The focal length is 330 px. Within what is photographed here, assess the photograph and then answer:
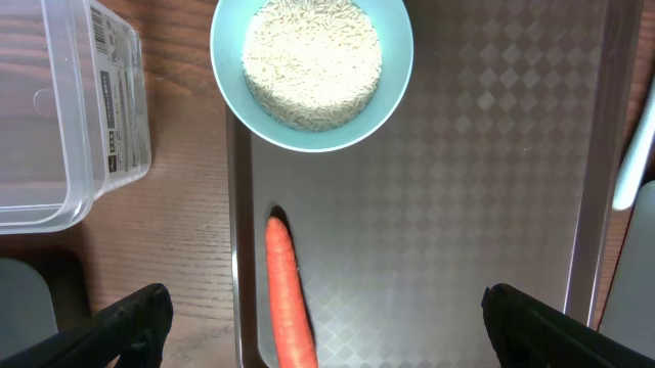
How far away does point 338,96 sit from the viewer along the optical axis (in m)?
0.233

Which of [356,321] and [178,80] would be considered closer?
[178,80]

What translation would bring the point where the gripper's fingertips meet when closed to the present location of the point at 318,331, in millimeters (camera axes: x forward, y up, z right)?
(182, -90, -9)

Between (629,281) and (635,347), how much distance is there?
0.052 meters

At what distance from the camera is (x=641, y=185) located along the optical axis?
11.12 inches

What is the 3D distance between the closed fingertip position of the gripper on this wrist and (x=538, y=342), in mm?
52

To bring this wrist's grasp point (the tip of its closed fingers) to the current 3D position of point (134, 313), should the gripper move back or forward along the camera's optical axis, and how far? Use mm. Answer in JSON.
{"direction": "back", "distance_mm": 17}

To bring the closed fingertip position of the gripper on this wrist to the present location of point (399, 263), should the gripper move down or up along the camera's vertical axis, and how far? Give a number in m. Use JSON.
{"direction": "down", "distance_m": 0.031}

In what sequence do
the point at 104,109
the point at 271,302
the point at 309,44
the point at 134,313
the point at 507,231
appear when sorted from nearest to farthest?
the point at 134,313
the point at 104,109
the point at 309,44
the point at 271,302
the point at 507,231

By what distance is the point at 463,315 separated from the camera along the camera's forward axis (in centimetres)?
28.6

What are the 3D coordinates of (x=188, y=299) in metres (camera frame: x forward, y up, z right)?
(0.267, -0.093, -0.114)

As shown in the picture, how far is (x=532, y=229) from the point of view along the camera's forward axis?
27.7 centimetres

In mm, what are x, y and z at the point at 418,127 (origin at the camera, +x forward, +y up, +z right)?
(255, 44, 67)

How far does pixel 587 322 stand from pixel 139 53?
0.417m

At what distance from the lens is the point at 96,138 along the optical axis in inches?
6.55

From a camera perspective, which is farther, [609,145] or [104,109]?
[609,145]

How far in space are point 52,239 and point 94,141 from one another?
143 millimetres

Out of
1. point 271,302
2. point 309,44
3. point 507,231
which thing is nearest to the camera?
point 309,44

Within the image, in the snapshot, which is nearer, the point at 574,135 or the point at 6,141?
the point at 6,141

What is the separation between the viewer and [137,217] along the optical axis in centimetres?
25.3

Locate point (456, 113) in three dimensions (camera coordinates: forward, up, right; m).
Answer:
(0.256, 0.054, 0.098)

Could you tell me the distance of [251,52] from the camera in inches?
8.82

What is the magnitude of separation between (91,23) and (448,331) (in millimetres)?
330

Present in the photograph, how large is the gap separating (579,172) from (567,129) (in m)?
0.038

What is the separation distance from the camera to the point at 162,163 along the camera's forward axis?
0.812ft

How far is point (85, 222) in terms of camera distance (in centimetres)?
25.0

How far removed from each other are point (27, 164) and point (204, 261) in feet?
0.473
